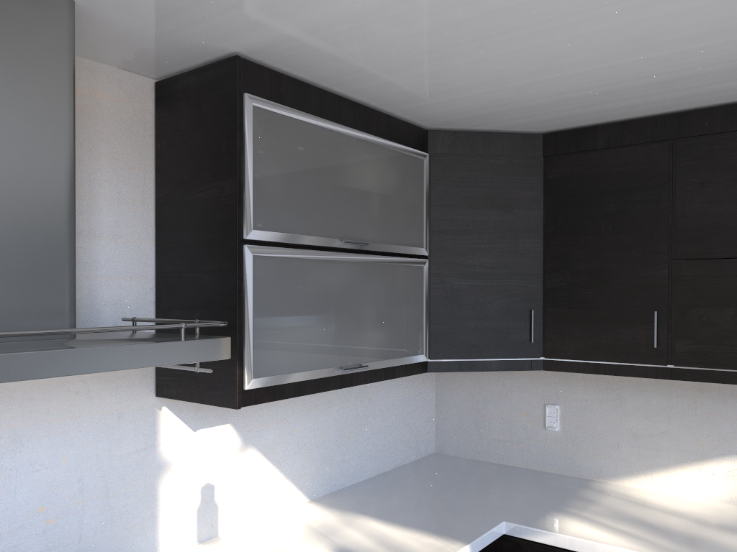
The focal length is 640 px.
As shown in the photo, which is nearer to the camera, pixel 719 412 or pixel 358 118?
pixel 358 118

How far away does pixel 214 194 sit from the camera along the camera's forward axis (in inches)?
66.4

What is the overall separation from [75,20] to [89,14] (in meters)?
0.05

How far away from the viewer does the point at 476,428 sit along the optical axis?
2966 mm

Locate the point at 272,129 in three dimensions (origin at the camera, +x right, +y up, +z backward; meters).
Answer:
(-0.26, 0.43, -1.73)

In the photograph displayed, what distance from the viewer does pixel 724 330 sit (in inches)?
81.5

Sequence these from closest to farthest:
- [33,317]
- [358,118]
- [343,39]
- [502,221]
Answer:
1. [33,317]
2. [343,39]
3. [358,118]
4. [502,221]

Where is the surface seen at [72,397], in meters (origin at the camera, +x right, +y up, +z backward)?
(-0.76, -0.29, -1.65)

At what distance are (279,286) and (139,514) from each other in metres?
0.76

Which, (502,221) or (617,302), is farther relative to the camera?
(502,221)

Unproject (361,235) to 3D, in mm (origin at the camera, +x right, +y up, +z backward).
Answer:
(-22, 162, -2048)

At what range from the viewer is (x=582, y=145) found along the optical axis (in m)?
2.35

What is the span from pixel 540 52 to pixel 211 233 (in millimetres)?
980

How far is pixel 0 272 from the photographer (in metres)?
1.23

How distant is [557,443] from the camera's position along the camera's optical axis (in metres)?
2.74

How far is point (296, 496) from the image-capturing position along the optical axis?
7.59 ft

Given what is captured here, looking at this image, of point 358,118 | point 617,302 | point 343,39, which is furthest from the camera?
point 617,302

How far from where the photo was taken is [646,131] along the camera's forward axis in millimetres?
2219

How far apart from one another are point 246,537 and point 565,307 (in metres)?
1.38

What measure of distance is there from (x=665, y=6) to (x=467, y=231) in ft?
3.68

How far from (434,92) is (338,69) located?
0.35 m

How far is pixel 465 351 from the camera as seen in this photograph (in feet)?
7.85
